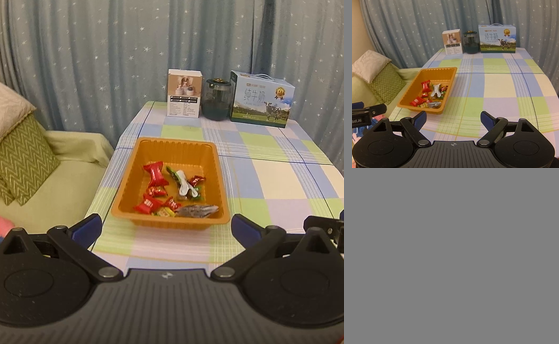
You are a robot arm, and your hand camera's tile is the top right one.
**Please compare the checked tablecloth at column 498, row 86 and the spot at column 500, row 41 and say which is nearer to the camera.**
checked tablecloth at column 498, row 86

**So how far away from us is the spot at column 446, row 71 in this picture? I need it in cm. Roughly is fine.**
53

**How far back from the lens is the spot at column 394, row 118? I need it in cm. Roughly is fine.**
40

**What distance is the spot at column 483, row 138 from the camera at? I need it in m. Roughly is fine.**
0.06

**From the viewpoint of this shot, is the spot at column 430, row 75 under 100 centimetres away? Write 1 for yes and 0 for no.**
1

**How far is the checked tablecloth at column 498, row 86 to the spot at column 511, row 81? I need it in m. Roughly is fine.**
0.08

